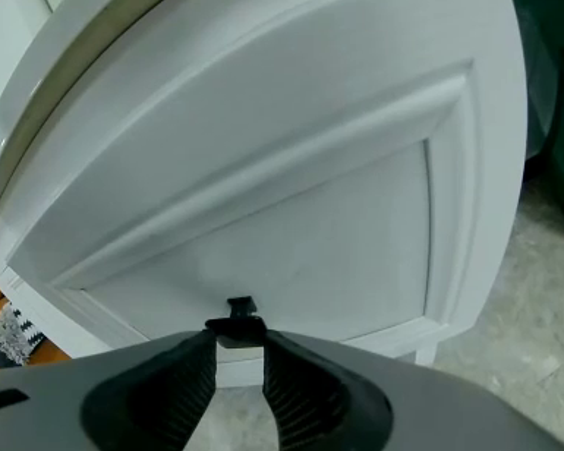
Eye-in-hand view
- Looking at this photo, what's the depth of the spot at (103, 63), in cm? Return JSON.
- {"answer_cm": 13.4}
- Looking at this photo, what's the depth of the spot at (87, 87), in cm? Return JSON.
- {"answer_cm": 14.2}
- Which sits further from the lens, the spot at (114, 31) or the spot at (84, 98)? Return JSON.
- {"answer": "spot at (84, 98)"}
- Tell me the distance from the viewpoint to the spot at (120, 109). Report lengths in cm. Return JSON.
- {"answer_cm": 15.9}
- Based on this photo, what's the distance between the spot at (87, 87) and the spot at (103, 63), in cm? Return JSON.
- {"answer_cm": 3.0}
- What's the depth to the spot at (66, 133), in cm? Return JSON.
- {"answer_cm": 16.1}
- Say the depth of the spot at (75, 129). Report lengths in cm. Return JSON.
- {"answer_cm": 16.1}
